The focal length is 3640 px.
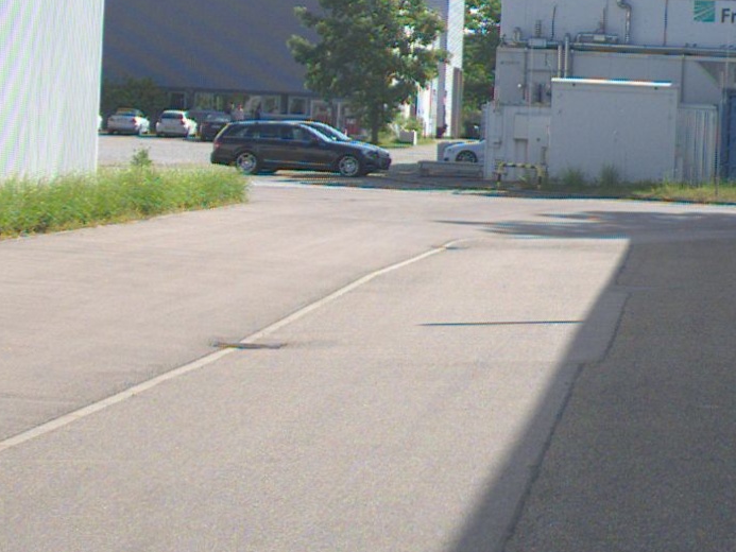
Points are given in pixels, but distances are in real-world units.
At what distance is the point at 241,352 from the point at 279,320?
3.64 m

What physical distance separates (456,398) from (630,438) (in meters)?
2.84

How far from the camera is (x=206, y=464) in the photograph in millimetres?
16511

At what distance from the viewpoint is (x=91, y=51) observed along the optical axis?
57905 mm

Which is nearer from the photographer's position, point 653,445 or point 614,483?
point 614,483

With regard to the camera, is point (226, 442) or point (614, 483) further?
point (226, 442)

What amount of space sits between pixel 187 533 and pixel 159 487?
1741 mm

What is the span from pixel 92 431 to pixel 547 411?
102 inches

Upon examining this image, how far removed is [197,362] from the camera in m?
23.8

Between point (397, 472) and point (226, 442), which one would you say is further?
point (226, 442)

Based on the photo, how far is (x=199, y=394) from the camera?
2094 cm

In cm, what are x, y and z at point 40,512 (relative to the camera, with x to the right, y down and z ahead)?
(-128, 92, 1440)

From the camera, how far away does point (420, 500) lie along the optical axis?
1496 cm

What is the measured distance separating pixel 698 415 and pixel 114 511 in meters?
5.46

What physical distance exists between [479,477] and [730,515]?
1618 millimetres

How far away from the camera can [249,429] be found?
18.5m

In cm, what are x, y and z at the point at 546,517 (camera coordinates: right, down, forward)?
(70, 95, 1437)

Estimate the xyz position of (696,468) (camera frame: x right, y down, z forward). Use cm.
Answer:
(148, 86, 1635)

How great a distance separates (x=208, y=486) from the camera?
1540 cm

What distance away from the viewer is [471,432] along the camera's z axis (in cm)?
1810

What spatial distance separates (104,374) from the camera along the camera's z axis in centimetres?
2225
